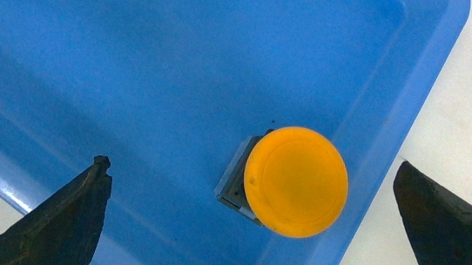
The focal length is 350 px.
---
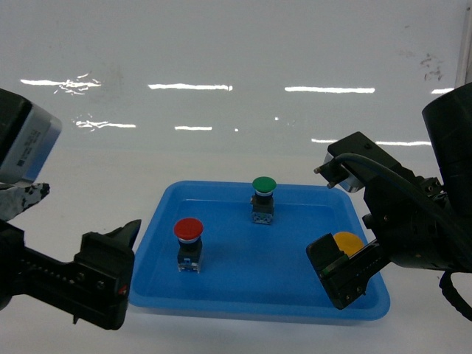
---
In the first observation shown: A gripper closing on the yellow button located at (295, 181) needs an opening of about 37 millimeters.
